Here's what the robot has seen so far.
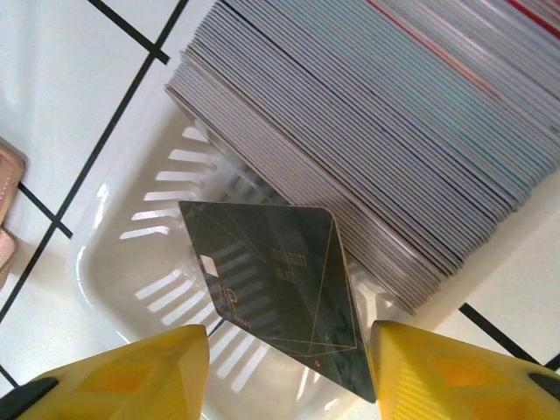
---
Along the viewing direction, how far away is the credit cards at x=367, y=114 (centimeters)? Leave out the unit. 7.5
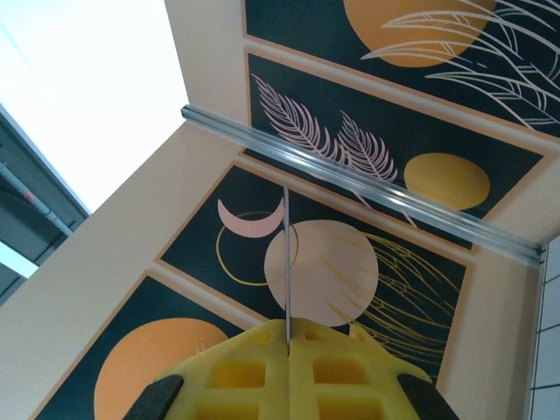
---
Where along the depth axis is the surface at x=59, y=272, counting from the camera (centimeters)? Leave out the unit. 68.7
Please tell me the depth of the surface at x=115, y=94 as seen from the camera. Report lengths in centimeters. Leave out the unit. 91.6
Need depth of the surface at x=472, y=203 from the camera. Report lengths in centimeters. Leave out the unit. 76.7
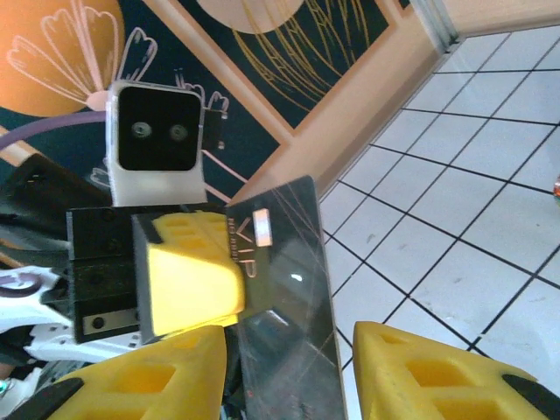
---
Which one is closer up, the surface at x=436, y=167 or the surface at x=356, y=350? surface at x=356, y=350
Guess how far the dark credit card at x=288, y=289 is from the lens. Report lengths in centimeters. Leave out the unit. 9.8
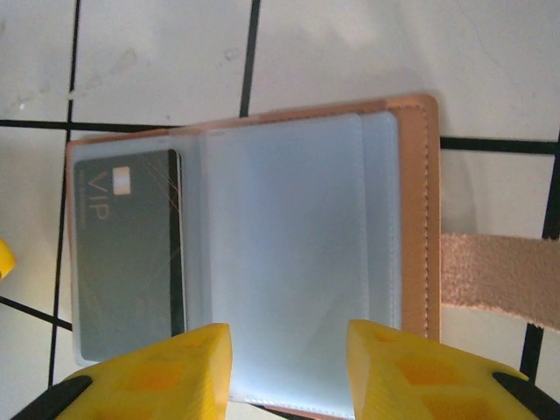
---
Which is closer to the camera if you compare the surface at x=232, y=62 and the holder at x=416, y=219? holder at x=416, y=219
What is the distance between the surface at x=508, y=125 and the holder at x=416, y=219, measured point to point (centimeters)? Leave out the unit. 3.6
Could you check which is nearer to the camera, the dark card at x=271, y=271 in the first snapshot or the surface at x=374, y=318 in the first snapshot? dark card at x=271, y=271 in the first snapshot
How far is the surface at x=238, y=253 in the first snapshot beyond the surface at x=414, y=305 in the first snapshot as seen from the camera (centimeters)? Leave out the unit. 2.8
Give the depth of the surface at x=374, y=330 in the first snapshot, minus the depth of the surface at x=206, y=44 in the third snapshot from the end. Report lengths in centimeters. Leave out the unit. -70.0
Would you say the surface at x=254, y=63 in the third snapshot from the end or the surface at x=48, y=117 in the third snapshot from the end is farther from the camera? surface at x=48, y=117 in the third snapshot from the end
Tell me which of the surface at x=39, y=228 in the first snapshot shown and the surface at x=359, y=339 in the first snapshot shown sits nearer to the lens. surface at x=359, y=339 in the first snapshot shown
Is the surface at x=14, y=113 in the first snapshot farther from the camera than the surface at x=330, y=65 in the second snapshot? nope
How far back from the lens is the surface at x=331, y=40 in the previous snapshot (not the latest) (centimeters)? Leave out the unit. 70.5
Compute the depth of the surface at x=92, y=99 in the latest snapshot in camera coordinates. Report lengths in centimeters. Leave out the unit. 16.3
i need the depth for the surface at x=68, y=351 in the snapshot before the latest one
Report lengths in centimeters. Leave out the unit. 40.9
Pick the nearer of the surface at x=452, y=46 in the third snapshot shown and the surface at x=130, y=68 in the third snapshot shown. surface at x=130, y=68 in the third snapshot shown
